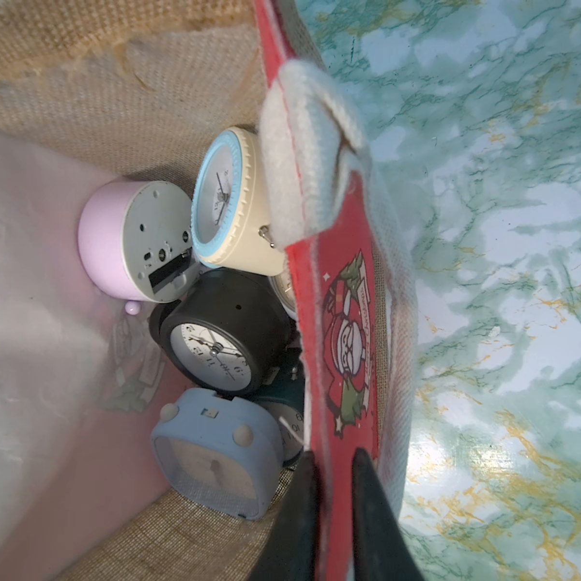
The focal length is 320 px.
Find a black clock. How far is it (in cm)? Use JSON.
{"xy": [223, 335], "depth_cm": 22.3}
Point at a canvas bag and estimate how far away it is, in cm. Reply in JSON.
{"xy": [87, 81], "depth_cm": 13.1}
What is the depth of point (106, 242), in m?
0.203
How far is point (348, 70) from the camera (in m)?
0.324
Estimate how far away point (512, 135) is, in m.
0.284
